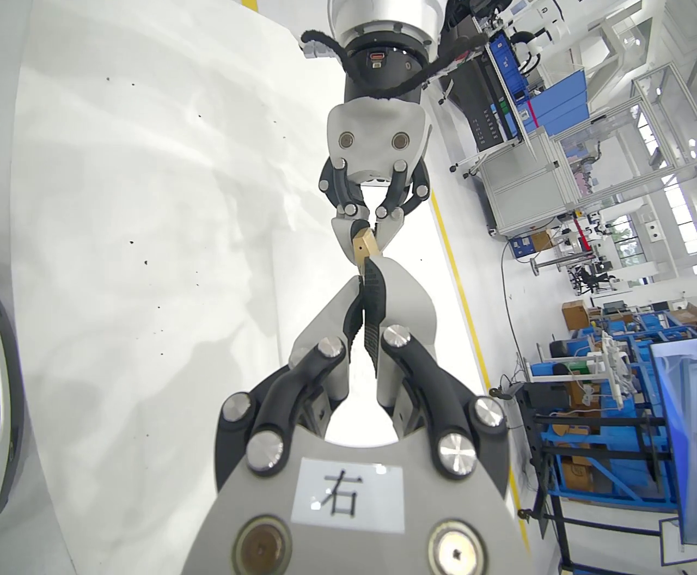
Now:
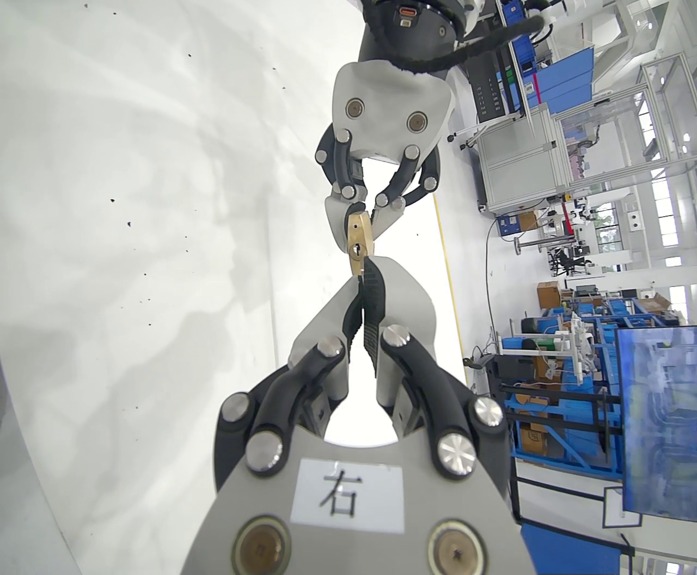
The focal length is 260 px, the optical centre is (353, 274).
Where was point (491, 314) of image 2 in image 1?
[515, 339]
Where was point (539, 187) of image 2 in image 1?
[547, 206]
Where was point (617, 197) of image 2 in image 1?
[632, 209]
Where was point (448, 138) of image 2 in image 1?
[451, 168]
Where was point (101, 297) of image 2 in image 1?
[118, 329]
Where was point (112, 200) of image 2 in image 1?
[131, 242]
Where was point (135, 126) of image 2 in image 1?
[154, 173]
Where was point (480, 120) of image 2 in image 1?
[480, 149]
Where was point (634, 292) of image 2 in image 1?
[665, 304]
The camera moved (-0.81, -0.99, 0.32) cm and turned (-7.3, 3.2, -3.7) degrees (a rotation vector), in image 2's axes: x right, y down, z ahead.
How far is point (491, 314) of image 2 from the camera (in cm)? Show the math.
Match in image 1: (515, 339)
Lens distortion: small
With the camera's turn undone = (515, 339) rotated by (7.3, -3.2, 3.7) degrees = (489, 312)
Parallax in x = 489 - 491 = -2 px, too small to triangulate
Depth ≈ 296.9 cm
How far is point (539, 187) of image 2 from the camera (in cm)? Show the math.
Match in image 1: (547, 206)
Lens distortion: small
With the camera's turn undone = (547, 206) rotated by (7.3, -3.2, 3.7) degrees = (537, 185)
Parallax in x = 537 - 539 = -2 px, too small to triangulate
Depth ≈ 270.5 cm
